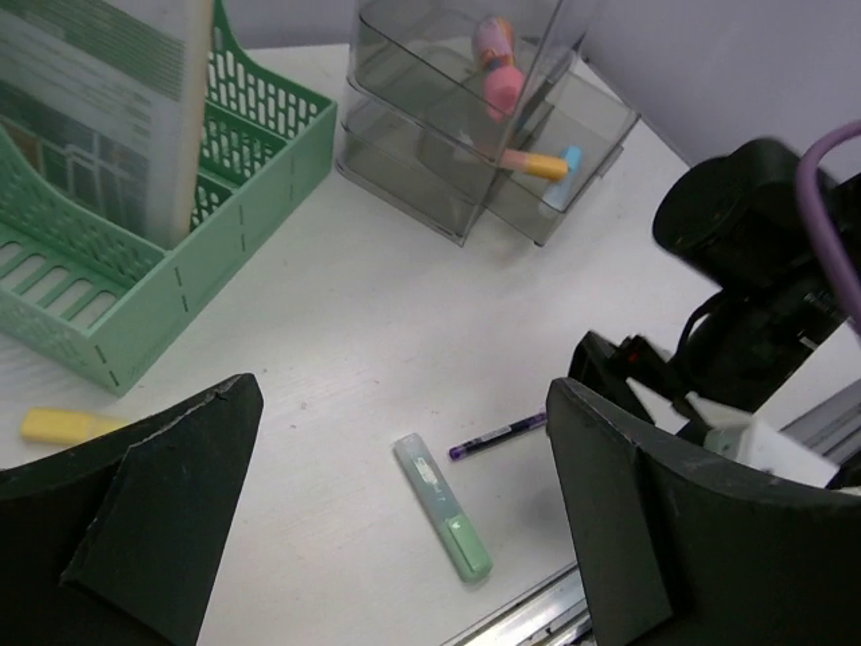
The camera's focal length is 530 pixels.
Q1. Would a 200 millimeters advance along the gripper axis move the fingertips beyond the level of the yellow highlighter at (46, 424)? Write 1 for yes and 0 for no.
A1. 1

Q2. Pretend the robot grabs the yellow highlighter at (46, 424) and brings it to the pen at (533, 423). Does the gripper carry it left or right in the frame?
A2. Right.

